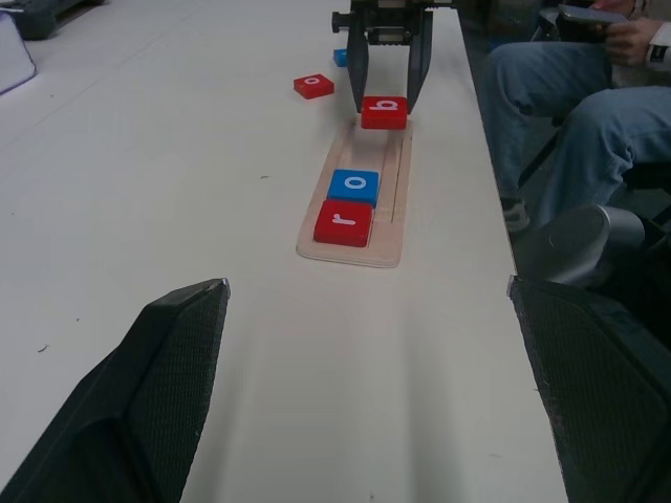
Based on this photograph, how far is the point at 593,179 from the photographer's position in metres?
0.86

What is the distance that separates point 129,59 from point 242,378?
432mm

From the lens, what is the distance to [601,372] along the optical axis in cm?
7.0

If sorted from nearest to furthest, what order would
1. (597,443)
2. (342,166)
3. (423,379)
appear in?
(597,443), (423,379), (342,166)

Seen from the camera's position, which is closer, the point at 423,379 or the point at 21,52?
the point at 423,379

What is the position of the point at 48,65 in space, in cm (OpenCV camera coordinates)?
(-31.3, -20.5, 44.4)

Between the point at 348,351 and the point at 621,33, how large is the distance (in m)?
1.02

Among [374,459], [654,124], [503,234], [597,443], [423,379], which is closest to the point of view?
[597,443]

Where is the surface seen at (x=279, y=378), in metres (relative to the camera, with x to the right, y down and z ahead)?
(-0.025, 0.055, 0.181)

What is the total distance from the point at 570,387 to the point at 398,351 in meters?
0.12

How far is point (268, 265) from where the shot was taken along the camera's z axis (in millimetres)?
230

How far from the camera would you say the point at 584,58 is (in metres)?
0.92

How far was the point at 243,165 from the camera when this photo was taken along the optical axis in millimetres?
301

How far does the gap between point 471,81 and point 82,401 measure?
1.443ft

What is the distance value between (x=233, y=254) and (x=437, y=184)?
146 mm

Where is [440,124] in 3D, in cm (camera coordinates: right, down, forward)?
(8.7, -10.9, 34.6)

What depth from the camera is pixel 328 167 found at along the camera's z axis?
0.979 feet

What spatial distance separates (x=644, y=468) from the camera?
0.201 ft

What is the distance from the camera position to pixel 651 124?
825 mm

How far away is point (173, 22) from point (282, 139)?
0.36m

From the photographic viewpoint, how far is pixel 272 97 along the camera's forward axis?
38.1 centimetres

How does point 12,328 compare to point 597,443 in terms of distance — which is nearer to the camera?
point 597,443

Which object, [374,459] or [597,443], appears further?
[374,459]
